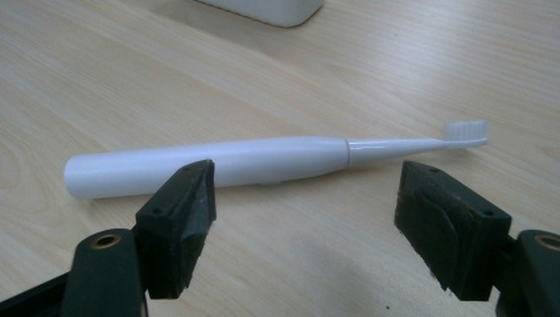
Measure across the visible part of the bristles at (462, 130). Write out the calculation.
True span ≈ 2.3 cm
Edge pixels: (445, 132), (486, 129)
Apparent span = sqrt((486 - 445)^2 + (132 - 129)^2) = 41 px
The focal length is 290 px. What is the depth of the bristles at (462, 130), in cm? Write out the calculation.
Depth = focal length * true span / apparent span = 290 * 2.3 / 41 = 16.3 cm
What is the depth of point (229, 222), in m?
0.15
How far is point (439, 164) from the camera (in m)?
0.17
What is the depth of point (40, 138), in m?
0.19
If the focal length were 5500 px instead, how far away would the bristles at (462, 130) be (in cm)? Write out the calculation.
Depth = focal length * true span / apparent span = 5500 * 2.3 / 41 = 308.5 cm
